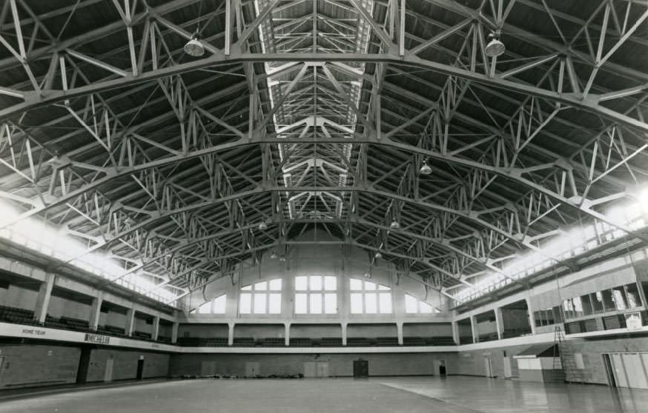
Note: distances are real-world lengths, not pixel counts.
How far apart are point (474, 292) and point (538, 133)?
98.2 ft

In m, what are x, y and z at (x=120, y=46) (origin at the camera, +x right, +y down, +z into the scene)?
(-8.26, -6.51, 17.19)

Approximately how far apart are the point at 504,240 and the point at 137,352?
39.5 m

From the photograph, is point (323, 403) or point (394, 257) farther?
point (394, 257)

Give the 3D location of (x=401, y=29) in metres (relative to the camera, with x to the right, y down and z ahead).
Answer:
(2.46, -5.63, 13.44)

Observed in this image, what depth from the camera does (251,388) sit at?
28672mm

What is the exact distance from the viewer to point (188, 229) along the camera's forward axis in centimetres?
3478

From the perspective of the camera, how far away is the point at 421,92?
73.1ft

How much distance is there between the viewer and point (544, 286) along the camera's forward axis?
35844 mm

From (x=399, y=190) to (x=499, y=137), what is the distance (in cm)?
1061

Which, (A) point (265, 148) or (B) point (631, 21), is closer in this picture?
(B) point (631, 21)

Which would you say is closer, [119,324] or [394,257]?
[119,324]

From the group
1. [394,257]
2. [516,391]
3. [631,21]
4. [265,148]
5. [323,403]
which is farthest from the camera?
[394,257]

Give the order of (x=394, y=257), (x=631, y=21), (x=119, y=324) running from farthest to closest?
1. (x=394, y=257)
2. (x=119, y=324)
3. (x=631, y=21)

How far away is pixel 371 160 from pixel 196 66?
67.0ft

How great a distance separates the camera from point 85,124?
1867 cm

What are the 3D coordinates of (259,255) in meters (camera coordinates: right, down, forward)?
(-8.27, 6.29, 54.00)

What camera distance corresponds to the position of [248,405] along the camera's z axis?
17312 millimetres

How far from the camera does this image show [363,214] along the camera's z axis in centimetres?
4478

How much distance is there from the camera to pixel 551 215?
30281 millimetres

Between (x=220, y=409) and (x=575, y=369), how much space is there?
2670cm

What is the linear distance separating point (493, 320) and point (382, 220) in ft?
64.0

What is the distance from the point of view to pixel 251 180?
92.4 ft
